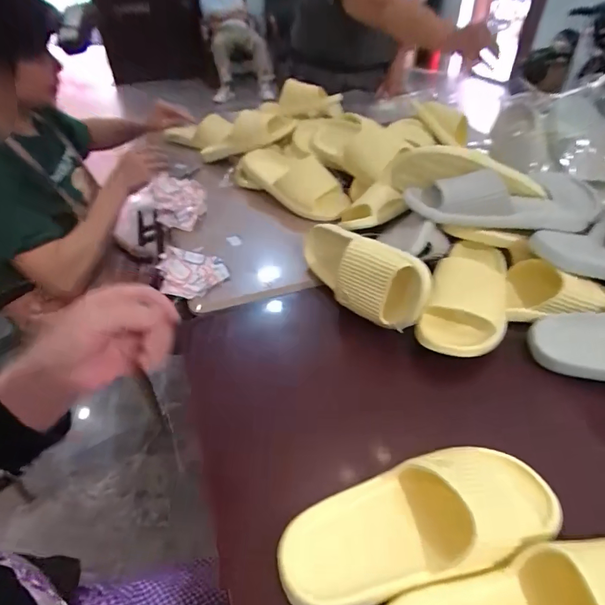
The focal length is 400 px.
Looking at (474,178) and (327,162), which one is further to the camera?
(327,162)

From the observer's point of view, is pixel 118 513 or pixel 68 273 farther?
pixel 118 513

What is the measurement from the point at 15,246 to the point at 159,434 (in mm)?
720

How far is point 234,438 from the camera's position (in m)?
0.717

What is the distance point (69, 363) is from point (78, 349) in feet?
0.040

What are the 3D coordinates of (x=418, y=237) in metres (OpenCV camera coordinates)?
(0.165, -0.092, 0.576)

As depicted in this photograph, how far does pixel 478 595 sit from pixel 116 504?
1.113 metres

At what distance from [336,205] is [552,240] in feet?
1.277

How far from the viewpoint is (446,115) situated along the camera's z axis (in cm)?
91.6

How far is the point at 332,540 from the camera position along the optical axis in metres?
0.343

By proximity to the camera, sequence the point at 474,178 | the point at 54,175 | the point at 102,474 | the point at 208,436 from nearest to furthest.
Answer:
the point at 474,178 < the point at 208,436 < the point at 54,175 < the point at 102,474

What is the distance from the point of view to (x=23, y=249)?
2.460ft

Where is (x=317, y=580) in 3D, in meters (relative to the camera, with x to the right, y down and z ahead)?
(0.012, 0.220, 0.320)

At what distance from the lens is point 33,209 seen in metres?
0.749

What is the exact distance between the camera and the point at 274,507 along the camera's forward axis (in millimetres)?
707

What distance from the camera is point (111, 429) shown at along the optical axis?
1.236 meters

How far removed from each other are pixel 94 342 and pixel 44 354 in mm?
36

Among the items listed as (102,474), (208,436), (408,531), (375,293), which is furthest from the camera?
(102,474)

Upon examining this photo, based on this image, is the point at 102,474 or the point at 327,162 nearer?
the point at 327,162

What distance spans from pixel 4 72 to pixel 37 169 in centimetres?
15.8

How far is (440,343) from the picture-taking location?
1.647 feet

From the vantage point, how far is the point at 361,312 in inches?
22.55

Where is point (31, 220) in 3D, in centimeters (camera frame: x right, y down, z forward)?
(-50.2, -15.2, 74.8)
